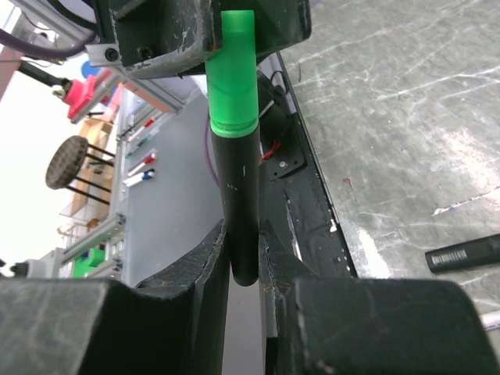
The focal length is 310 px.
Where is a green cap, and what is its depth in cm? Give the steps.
Location: (231, 69)
Edges: (206, 75), (256, 73)
Span in the image = √((256 − 206)² + (75 − 73)²) = 50 px
Real span ≈ 1.4 cm
Distance = focal length × real span ÷ span in the image = 310 × 1.4 ÷ 50 = 8.7 cm
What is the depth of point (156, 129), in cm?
84.0
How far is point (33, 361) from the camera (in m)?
0.029
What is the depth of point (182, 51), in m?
0.084
